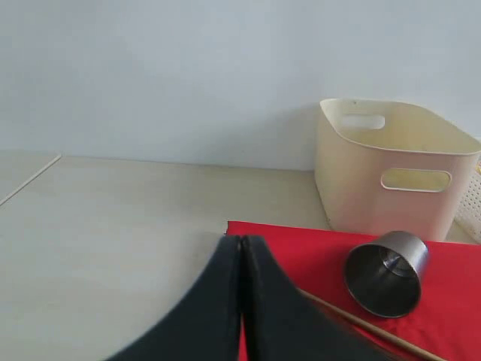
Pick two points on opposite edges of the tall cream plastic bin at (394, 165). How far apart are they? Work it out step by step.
Real size ~ 21.5 cm
Opposite edges: (316, 160), (469, 177)
Apparent size = sqrt((469 - 316)**2 + (177 - 160)**2) = 154 px
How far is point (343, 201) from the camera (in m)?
0.487
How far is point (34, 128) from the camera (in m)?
0.682
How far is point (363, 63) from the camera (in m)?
0.604
